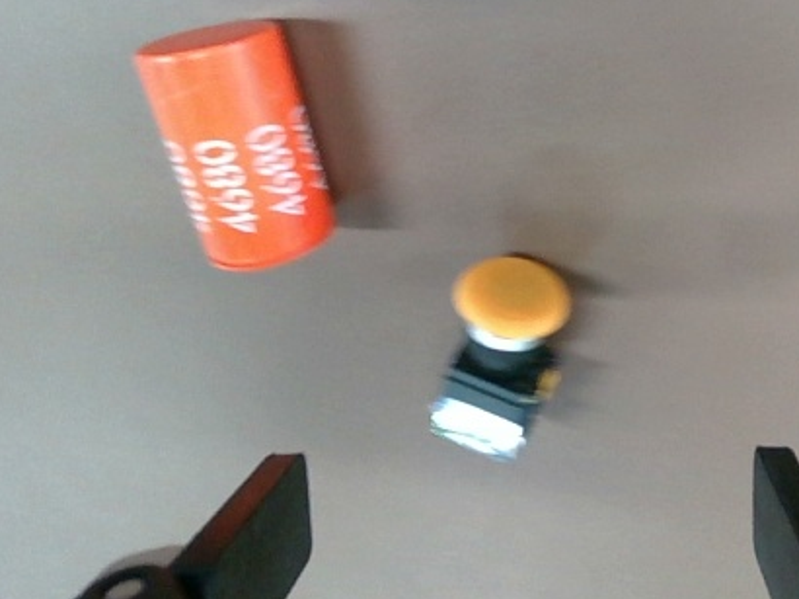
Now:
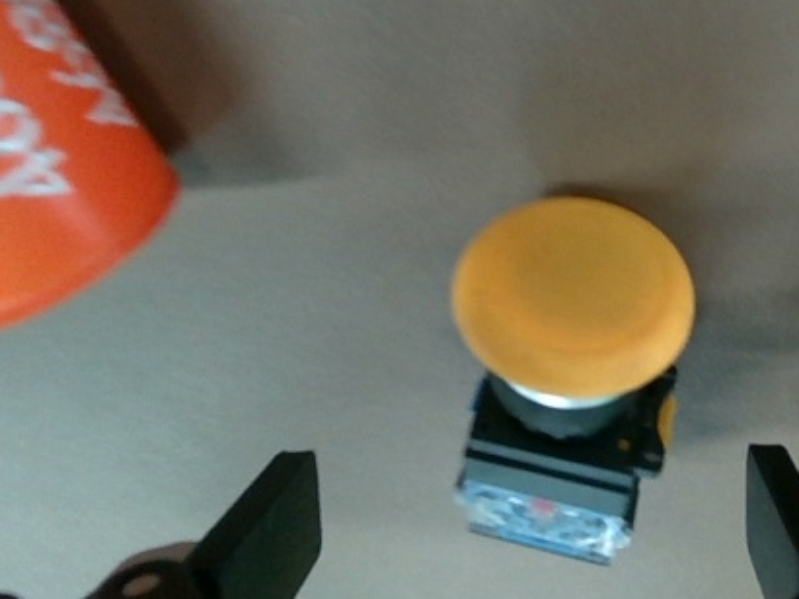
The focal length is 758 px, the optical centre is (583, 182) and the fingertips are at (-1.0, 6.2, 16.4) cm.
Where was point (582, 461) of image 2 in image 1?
[502, 386]
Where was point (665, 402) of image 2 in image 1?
[548, 371]
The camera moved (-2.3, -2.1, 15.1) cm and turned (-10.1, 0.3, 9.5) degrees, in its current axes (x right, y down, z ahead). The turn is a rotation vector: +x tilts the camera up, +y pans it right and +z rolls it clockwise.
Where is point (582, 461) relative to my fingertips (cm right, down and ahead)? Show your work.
Match in image 1: (502, 386)
Lens distortion: small
With the camera's turn undone = (502, 386) rotated by (10.1, -0.3, -9.5) degrees = (523, 259)
Parallax in y = 259 − 461 = -202 px
Pixels from centre = 259 − 182 = 77 px
Depth = (focal length × move down − pixels from centre × move ahead) / parallax = (758 × (-2.1) − 77 × 15.1) / (-202) = (-1591.8 − 1162.7) / (-202) = -2754.5 / (-202) = 13.6 cm
Right of the camera = (x − centre x) × depth / focal length = (582 − 583) × 13.6 / 758 = 0.0 cm
Down from the camera = (y − centre y) × depth / focal length = (461 − 182) × 13.6 / 758 = 5.0 cm
From the fingertips = (right, down, depth) − fingertips = (0.0, 5.0, 13.6) − (-1.0, 6.2, 16.4) = (1.0, -1.2, -2.8) cm
Between the fingers? maybe
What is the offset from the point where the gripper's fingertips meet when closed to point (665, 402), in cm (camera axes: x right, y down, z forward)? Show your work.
Match in image 1: (548, 371)
Lens distortion: small
With the camera's turn undone = (548, 371) rotated by (10.1, -0.3, -9.5) degrees = (565, 238)
Parallax in y = 238 − 402 = -164 px
Pixels from centre = 238 − 182 = 56 px
Depth = (focal length × move down − pixels from centre × move ahead) / parallax = (758 × (-2.1) − 56 × 15.1) / (-164) = (-1591.8 − 845.6) / (-164) = -2437.4 / (-164) = 14.9 cm
Right of the camera = (x − centre x) × depth / focal length = (665 − 583) × 14.9 / 758 = 1.6 cm
Down from the camera = (y − centre y) × depth / focal length = (402 − 182) × 14.9 / 758 = 4.3 cm
From the fingertips = (right, down, depth) − fingertips = (1.6, 4.3, 14.9) − (-1.0, 6.2, 16.4) = (2.6, -1.9, -1.5) cm
Between the fingers? no
